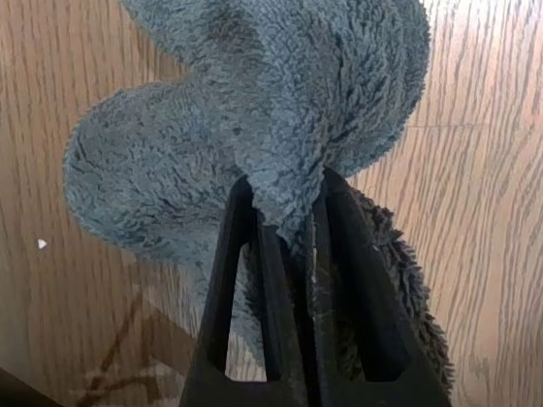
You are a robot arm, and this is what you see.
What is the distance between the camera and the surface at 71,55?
17.3in
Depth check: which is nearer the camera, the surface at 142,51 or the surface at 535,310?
the surface at 142,51
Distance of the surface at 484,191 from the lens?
19.7in
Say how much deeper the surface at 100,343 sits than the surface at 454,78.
3.2in
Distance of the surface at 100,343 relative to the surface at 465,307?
12.6in
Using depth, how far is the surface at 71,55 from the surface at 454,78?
10.9in
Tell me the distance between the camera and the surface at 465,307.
21.5in
